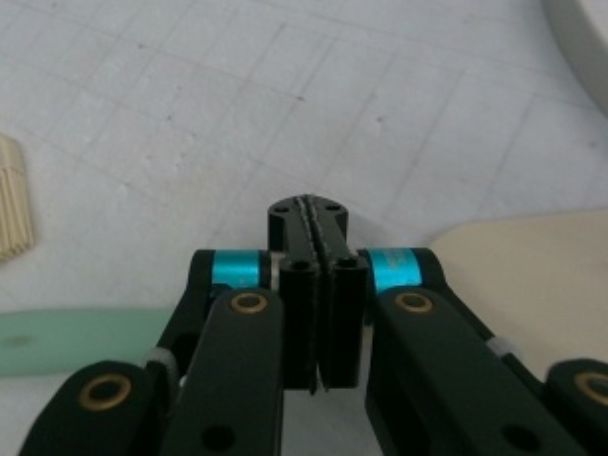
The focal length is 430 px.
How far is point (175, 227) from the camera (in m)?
0.125
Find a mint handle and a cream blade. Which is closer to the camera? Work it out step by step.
Mint handle: at (38, 342), depth ≈ 12.3 cm
Cream blade: at (553, 278), depth ≈ 9.5 cm
Depths: 9.5 < 12.3
Answer: cream blade
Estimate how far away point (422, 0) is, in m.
0.131
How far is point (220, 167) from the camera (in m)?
0.129
